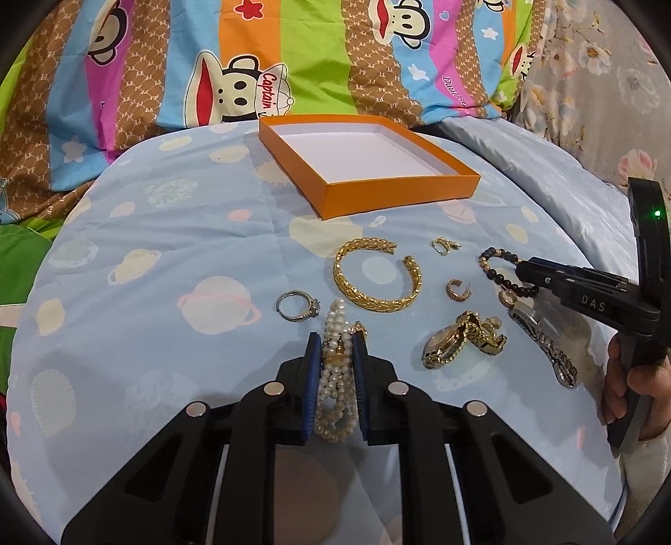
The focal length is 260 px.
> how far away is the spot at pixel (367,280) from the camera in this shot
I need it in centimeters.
Looks like 16.5 cm.
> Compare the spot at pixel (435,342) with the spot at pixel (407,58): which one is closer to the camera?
The spot at pixel (435,342).
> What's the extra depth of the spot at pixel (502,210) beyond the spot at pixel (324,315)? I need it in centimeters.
I'd say 13.0 cm.
